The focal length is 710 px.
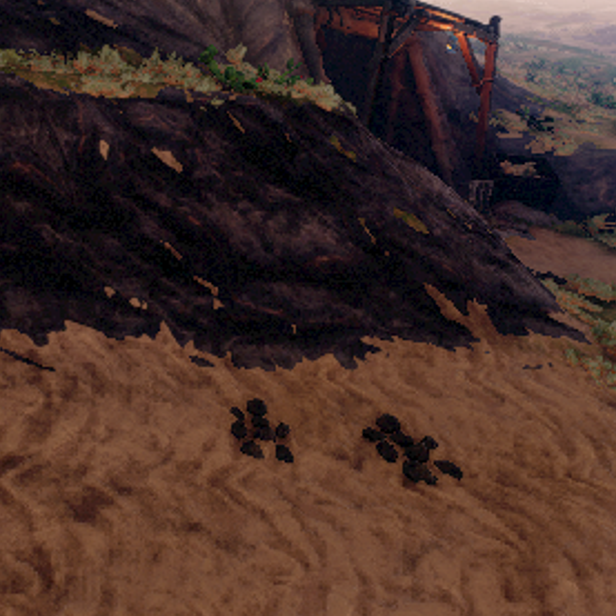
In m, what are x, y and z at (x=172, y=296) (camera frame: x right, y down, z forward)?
(-1.24, -0.13, 6.43)

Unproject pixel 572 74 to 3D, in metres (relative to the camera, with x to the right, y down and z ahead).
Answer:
(15.55, -13.96, 41.81)

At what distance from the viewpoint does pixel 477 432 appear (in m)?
6.40

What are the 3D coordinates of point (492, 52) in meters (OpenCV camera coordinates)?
(4.65, -6.51, 17.60)

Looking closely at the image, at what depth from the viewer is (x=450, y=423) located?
644 cm

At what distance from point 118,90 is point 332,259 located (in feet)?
9.83

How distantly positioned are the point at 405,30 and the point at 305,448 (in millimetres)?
11730

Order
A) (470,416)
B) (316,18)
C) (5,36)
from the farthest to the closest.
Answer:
(316,18)
(5,36)
(470,416)

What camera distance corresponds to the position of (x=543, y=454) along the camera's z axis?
20.6ft

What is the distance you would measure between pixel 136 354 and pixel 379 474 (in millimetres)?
2026

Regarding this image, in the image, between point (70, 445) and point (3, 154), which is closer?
point (70, 445)

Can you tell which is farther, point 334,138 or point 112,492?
point 334,138

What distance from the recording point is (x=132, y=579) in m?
4.00

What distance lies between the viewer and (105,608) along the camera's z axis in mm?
3789

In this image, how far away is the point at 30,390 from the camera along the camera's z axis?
4.97 m

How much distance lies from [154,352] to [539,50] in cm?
5052

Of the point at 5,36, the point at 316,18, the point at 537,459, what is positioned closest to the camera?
the point at 537,459

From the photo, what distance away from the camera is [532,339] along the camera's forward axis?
8235 mm

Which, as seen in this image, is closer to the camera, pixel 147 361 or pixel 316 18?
pixel 147 361

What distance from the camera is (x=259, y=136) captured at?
8.14 m

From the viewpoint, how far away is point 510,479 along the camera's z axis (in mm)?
5820

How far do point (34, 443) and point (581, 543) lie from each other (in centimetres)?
354

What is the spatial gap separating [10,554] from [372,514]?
2.22m
